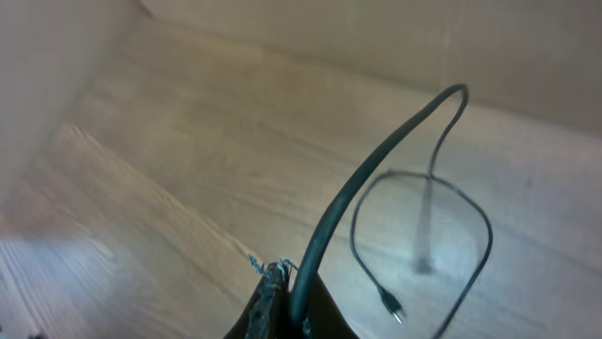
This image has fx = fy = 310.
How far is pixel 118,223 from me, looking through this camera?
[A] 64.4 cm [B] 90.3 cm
A

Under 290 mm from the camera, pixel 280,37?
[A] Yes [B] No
B

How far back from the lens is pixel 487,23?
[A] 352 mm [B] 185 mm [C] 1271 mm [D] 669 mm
A

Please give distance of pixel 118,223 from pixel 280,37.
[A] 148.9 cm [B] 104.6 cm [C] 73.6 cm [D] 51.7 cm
D

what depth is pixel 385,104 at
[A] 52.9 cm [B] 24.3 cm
A

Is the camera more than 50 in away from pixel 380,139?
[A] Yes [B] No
B

